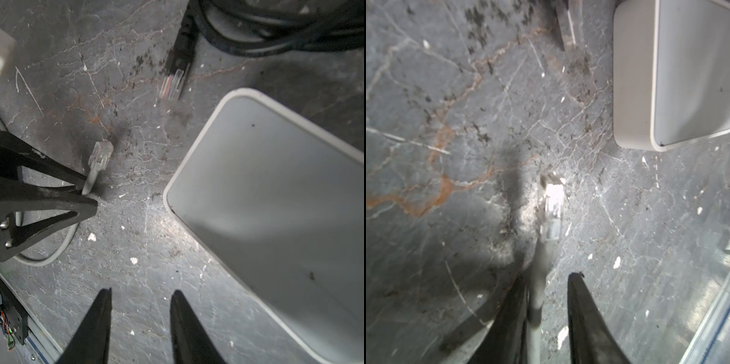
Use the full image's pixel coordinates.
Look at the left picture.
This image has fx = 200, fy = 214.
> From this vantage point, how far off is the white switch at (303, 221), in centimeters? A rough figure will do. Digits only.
9
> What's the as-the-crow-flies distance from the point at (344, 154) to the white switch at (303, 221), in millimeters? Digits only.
26
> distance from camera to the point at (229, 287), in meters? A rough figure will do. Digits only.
0.13
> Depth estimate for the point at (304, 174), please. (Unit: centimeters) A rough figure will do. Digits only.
9
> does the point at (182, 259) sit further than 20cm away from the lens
No.
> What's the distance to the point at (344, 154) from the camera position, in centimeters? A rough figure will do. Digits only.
8
